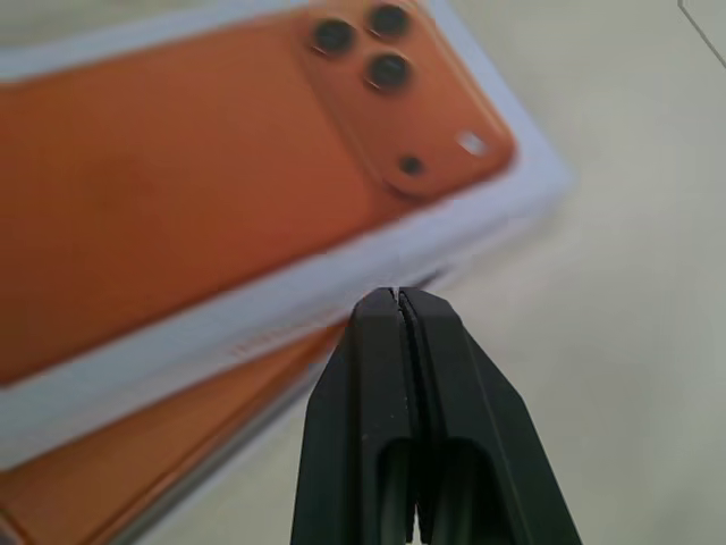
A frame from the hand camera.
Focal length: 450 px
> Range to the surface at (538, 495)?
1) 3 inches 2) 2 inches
2
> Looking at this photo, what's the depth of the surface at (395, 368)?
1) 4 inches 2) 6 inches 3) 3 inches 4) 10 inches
3
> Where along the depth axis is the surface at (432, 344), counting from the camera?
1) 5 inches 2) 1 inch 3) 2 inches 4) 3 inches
4
